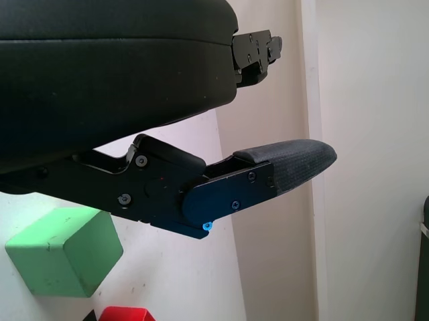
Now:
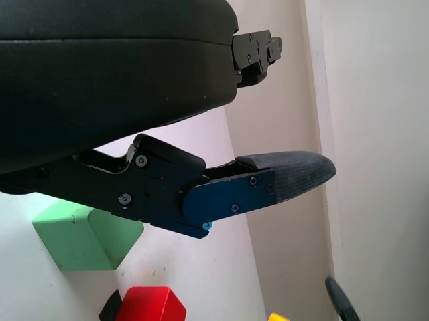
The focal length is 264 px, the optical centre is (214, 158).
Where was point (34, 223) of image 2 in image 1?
[7, 247]
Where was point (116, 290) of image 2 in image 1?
[92, 310]
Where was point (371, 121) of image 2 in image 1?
[360, 141]
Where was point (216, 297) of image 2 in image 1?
[197, 312]
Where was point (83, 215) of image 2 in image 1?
[58, 243]
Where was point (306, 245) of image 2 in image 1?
[291, 259]
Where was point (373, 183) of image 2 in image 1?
[359, 201]
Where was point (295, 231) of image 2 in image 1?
[281, 245]
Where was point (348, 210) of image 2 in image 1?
[334, 226]
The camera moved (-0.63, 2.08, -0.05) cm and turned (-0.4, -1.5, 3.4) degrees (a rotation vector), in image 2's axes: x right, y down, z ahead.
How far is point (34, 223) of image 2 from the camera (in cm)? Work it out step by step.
Match in image 1: (7, 247)
Lens distortion: small
With the camera's turn undone = (7, 247) rotated by (0.4, 1.5, -3.4) degrees = (24, 255)
Parallax in y = 255 - 223 = 32 px
Pixels from centre = 255 - 158 = 97 px
Depth = (focal length * move down - pixels from centre * move ahead) / parallax = (264 * 2.08 - 97 * (-0.05)) / 32 = (549.12 - (-4.85)) / 32 = 553.97 / 32 = 17.3 cm
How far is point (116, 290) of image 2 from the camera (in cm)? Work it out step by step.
Match in image 1: (92, 310)
Lens distortion: small
With the camera's turn undone = (92, 310) rotated by (0.4, 1.5, -3.4) degrees = (110, 313)
Parallax in y = 313 - 290 = 23 px
Pixels from centre = 313 - 158 = 155 px
Depth = (focal length * move down - pixels from centre * move ahead) / parallax = (264 * 2.08 - 155 * (-0.05)) / 23 = (549.12 - (-7.75)) / 23 = 556.87 / 23 = 24.2 cm
